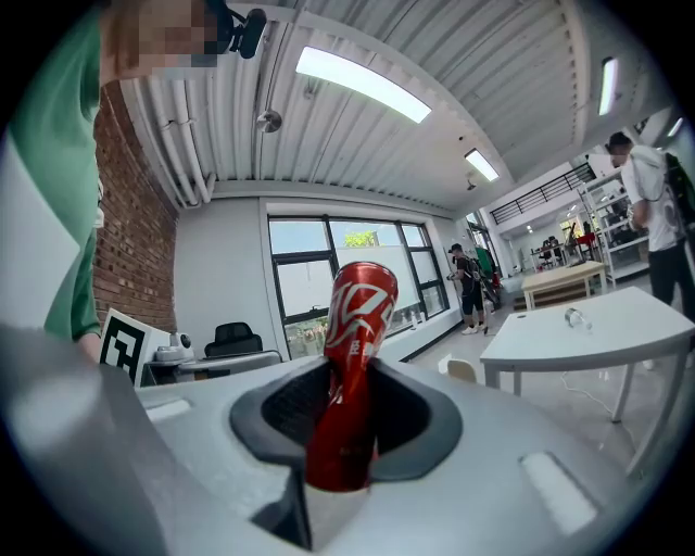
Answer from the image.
<question>In terms of depth, which comes first from the camera: pixel (268,222) or pixel (215,218)?</question>
<answer>Pixel (215,218)</answer>
<question>Who is nearer to the camera, pixel (394,198) or pixel (280,257)?</question>
<answer>Pixel (280,257)</answer>
<question>I need the actual distance from pixel (282,220) to pixel (268,222), not the on-screen one. [m]</question>
<answer>Roughly 0.21 m</answer>
